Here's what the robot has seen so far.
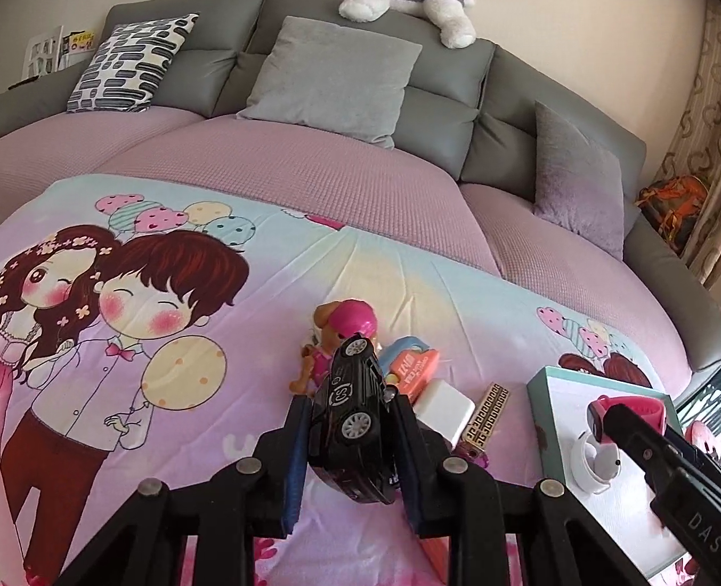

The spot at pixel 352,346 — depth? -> Approximately 123 mm.
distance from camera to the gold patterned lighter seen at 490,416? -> Roughly 228 mm from the viewpoint.
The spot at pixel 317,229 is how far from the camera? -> I'd estimate 383 mm.
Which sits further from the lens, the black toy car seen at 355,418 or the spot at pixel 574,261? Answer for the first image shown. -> That would be the spot at pixel 574,261.
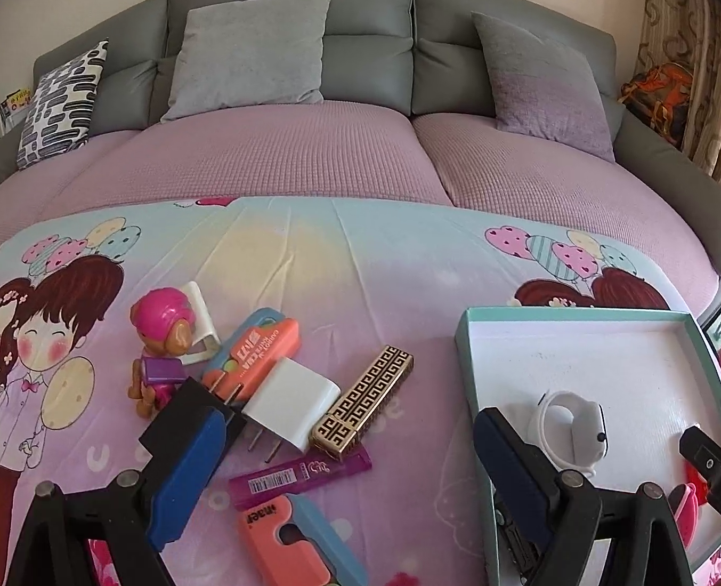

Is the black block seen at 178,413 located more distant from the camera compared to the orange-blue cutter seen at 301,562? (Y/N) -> Y
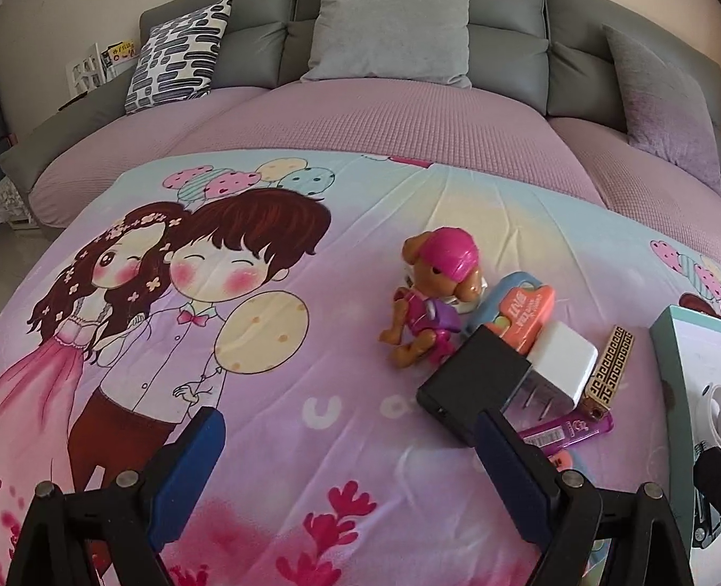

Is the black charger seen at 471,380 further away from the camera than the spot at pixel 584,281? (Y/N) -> N
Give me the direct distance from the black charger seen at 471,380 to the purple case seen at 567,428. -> It's about 72 mm.
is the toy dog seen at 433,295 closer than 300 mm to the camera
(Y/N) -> Y
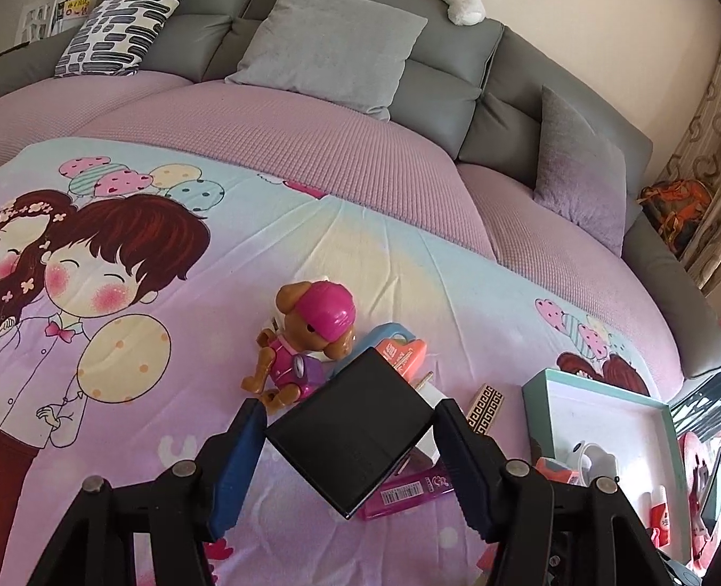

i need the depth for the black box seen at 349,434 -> It's about 99 mm away.
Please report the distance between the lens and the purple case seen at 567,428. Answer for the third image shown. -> The depth is 147 mm.
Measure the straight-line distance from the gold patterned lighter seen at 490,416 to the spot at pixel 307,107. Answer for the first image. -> Looks like 758 mm.
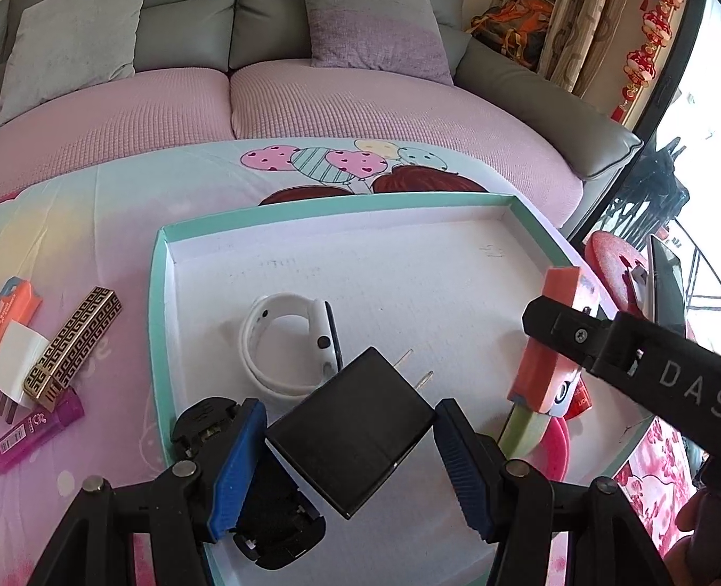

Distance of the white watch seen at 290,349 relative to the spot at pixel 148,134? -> About 368 mm apart.
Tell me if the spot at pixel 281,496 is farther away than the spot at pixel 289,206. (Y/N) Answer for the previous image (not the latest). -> N
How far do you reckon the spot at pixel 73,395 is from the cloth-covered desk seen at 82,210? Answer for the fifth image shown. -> Best guess: 174 mm.
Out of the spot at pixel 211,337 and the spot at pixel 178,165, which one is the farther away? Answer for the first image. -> The spot at pixel 178,165 is further away.
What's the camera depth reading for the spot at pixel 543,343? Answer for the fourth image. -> It's about 308 mm away.
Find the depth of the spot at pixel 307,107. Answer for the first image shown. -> Roughly 702 mm from the viewpoint.
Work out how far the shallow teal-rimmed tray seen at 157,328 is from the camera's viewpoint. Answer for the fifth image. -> The shallow teal-rimmed tray seen at 157,328 sits about 132 mm away.
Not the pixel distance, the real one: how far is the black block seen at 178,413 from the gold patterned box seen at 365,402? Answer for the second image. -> It's about 103 mm.
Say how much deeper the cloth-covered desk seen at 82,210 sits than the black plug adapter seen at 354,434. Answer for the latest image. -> Depth difference is 100 mm.
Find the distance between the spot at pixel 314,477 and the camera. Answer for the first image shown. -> 178 mm from the camera.
